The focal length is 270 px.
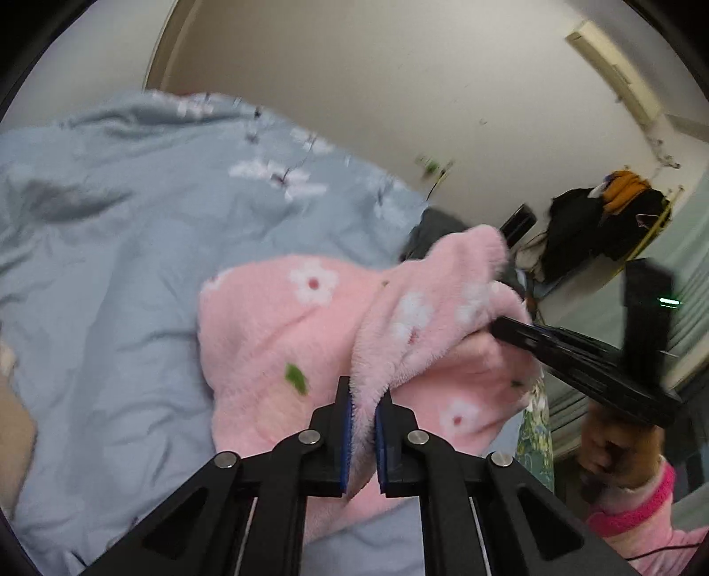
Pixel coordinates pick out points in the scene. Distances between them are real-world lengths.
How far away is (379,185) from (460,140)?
3.993 ft

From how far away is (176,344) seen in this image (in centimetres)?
19.7

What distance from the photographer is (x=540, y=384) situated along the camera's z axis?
59.1 centimetres

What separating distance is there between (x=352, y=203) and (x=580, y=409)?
1.402 m

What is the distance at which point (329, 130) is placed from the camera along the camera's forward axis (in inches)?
63.81

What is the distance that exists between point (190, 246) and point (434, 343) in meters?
0.295

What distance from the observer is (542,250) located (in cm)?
162.2

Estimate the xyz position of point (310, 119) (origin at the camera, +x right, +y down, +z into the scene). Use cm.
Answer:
(-33.5, -137.2, 158.7)

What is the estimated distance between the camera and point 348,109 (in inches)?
58.65

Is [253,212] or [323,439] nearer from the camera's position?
[323,439]

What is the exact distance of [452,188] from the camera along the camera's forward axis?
5.505 ft

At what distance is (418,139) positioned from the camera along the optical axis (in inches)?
60.04

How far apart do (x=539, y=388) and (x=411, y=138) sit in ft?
5.453

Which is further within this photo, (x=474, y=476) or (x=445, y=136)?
(x=445, y=136)

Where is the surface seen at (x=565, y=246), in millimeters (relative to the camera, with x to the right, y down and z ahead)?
(1428, -445, 1432)

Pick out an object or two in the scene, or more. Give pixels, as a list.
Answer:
- blue floral bedspread [111, 249]

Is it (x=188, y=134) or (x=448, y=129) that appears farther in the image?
(x=448, y=129)

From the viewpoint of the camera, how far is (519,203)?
1572 mm
